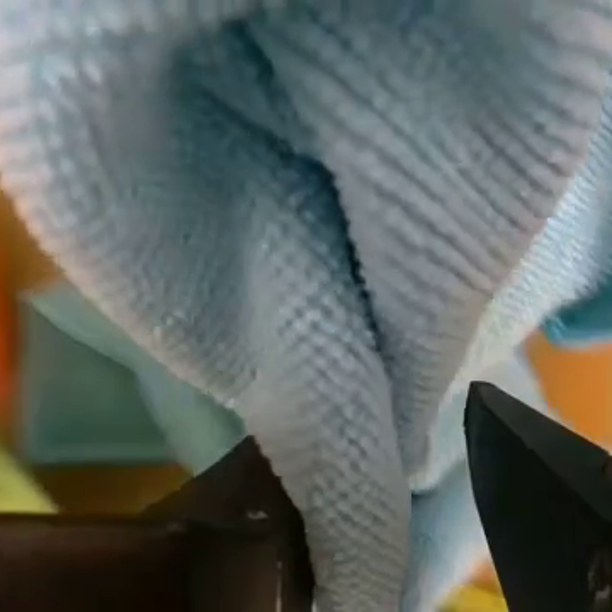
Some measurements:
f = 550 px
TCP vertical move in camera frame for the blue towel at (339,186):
up
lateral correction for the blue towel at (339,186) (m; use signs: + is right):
-0.01
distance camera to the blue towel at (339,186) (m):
0.07
